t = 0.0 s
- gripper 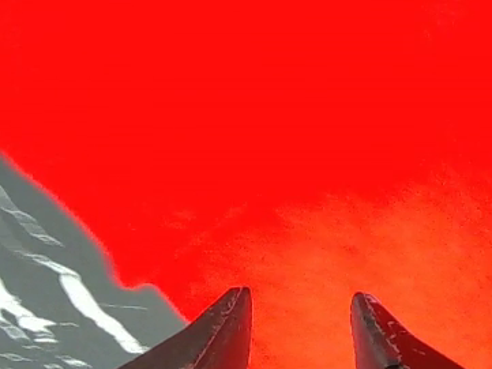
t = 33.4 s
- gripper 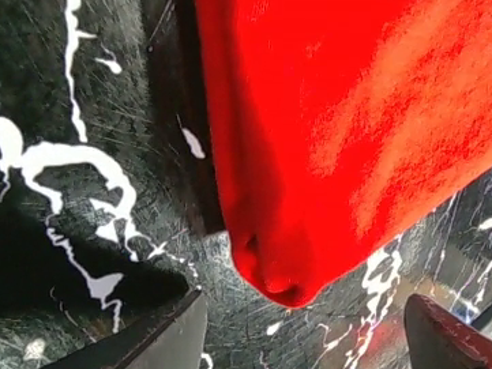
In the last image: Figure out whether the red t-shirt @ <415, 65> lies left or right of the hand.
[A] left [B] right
[B]

